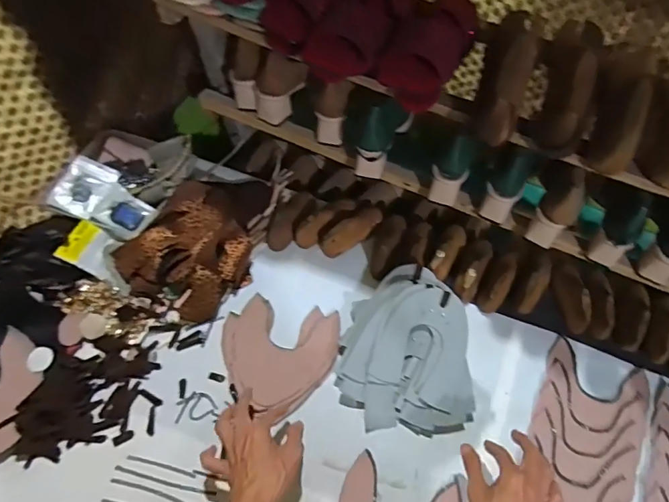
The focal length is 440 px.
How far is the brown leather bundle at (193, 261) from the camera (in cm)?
77.9
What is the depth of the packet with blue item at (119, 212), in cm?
77.5
